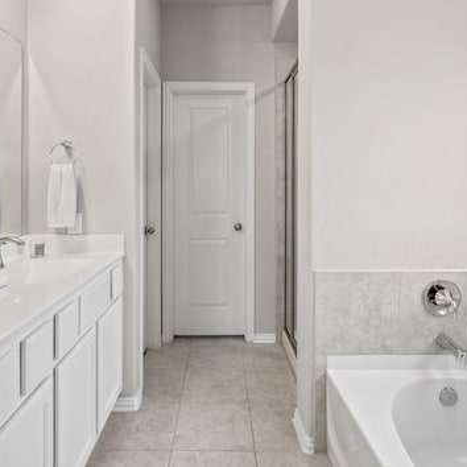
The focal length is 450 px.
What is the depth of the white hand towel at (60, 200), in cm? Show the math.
Edges: (63, 163), (61, 229)
Real size ≈ 33.8 cm
Size in the image = sqrt((63 - 61)^2 + (229 - 163)^2) = 66 px
Depth = focal length * real size / size in the image = 450 * 33.8 / 66 = 230.5 cm
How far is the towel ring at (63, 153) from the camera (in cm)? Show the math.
Edges: (48, 154), (78, 154)
Real size ≈ 15.9 cm
Size in the image = 78 - 48 = 30 px
Depth = focal length * real size / size in the image = 450 * 15.9 / 30 = 238.5 cm
